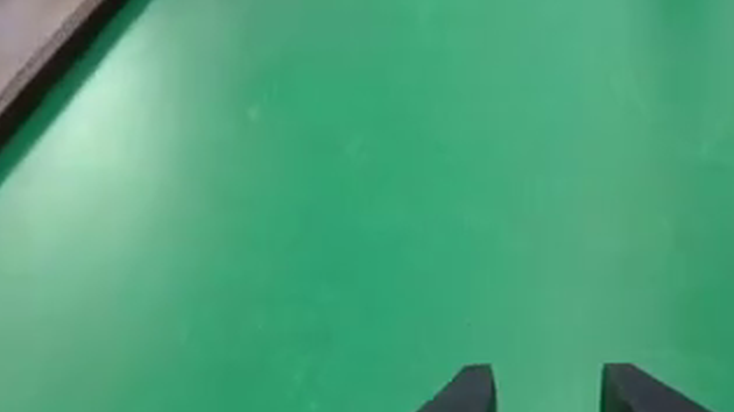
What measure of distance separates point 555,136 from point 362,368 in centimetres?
14.3

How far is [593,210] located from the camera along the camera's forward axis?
31.6 cm

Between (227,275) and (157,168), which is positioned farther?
(157,168)

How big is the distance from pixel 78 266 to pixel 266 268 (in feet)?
0.39

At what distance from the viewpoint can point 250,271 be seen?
1.218ft

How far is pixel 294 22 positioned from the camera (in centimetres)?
51.2

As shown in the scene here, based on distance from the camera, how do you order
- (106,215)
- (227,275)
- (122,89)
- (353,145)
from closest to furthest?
(227,275), (353,145), (106,215), (122,89)

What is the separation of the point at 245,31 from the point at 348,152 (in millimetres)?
166

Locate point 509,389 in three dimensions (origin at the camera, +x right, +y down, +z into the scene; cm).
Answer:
(5.3, 6.9, 27.5)

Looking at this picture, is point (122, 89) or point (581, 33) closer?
point (581, 33)

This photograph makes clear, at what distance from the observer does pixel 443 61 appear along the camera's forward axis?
0.43 metres

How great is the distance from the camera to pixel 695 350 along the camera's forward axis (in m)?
0.26

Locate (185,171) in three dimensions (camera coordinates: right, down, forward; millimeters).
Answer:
(-100, -18, 445)

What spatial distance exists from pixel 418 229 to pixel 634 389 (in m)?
0.26

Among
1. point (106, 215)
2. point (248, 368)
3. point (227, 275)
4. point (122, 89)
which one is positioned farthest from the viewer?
point (122, 89)

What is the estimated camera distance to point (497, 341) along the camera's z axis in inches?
11.46

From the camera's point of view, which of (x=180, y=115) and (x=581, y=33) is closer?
(x=581, y=33)

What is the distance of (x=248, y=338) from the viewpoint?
1.123 feet

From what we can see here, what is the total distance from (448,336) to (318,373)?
0.187ft

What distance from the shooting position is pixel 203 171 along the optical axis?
0.44m

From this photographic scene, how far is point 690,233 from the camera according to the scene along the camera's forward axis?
0.948 ft

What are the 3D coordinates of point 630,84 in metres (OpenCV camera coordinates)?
(0.128, -0.059, 0.358)

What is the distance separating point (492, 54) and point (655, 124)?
11.0 cm
